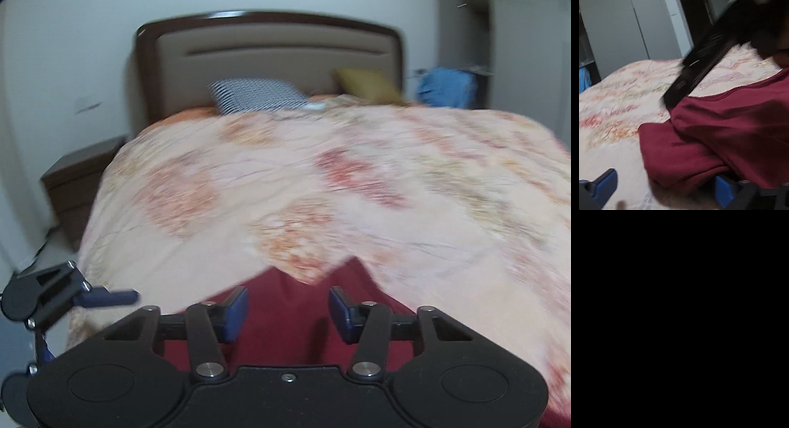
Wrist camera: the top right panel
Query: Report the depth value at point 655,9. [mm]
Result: Around 2706 mm.
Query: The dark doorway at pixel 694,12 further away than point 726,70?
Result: Yes.
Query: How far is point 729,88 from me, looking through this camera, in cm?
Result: Around 46.1 cm.
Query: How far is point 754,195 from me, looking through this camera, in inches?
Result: Around 3.2 in.
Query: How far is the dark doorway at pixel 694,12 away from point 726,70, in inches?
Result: Around 160.5 in.
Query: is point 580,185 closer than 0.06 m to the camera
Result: No.
